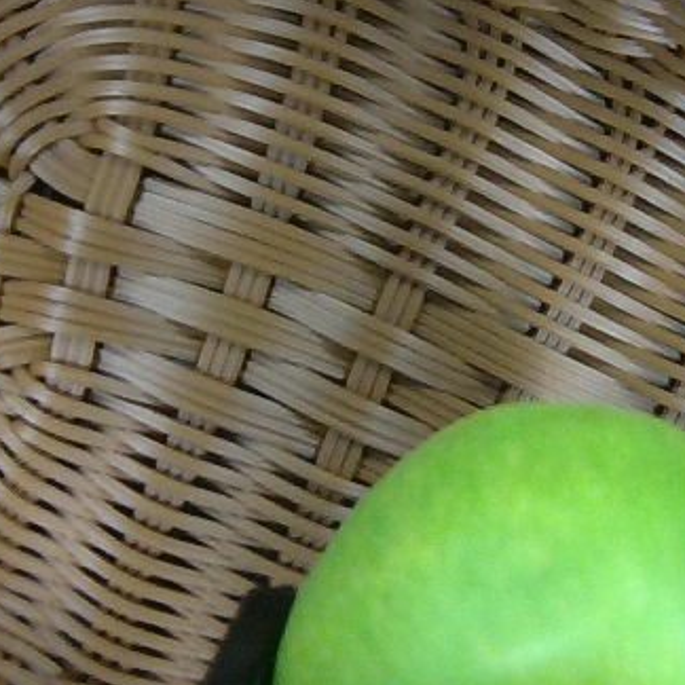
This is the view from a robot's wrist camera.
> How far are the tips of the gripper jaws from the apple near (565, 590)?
Around 4.8 cm, I'd say.
